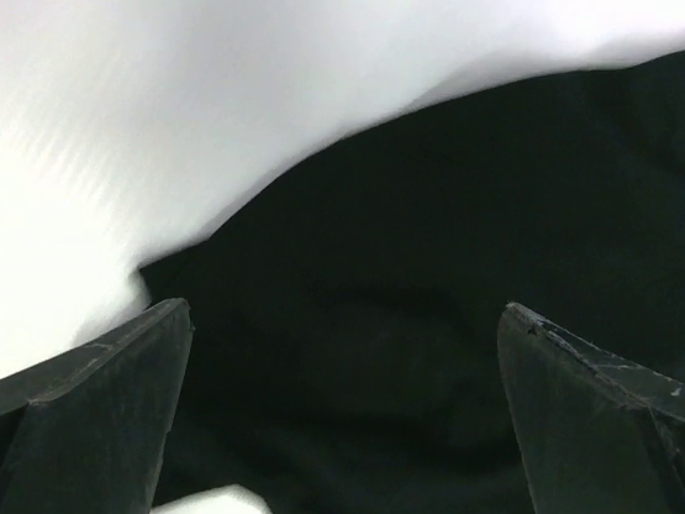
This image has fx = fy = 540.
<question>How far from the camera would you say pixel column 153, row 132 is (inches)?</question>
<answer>~7.9 in</answer>
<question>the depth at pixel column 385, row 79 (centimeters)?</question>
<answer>~21.3 cm</answer>
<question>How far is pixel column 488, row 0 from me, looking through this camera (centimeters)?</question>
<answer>~21.2 cm</answer>
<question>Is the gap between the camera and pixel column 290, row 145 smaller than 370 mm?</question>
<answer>Yes</answer>
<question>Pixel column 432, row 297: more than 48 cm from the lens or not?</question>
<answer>No</answer>
